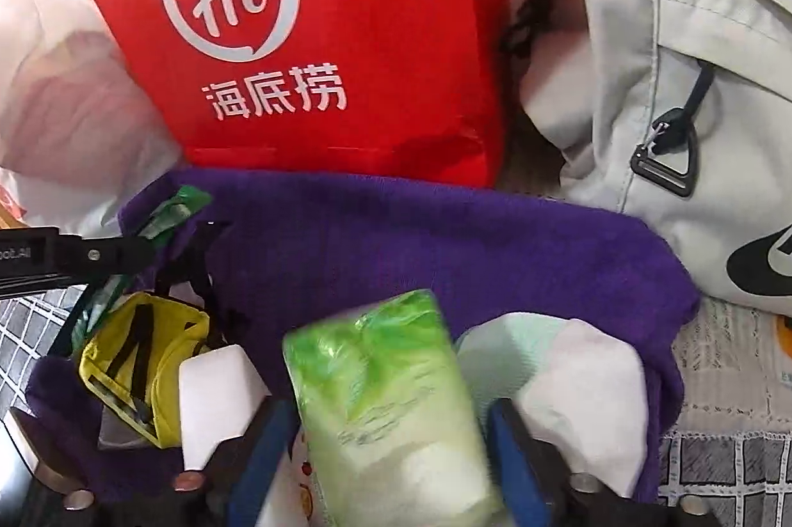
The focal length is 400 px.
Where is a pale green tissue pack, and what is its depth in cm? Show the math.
Pixel: (387, 415)
Endpoints: (309, 454), (472, 405)
Span in the image = sqrt((472 - 309)^2 + (454 - 405)^2) = 170 px
Actual span ≈ 4.8 cm
Distance = focal length * actual span / span in the image = 400 * 4.8 / 170 = 11.3 cm
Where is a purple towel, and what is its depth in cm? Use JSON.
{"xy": [309, 247], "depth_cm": 23.1}
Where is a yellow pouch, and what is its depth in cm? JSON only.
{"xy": [131, 360], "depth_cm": 18.9}
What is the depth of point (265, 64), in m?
0.17
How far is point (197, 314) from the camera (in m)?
0.18
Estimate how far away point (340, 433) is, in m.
0.11
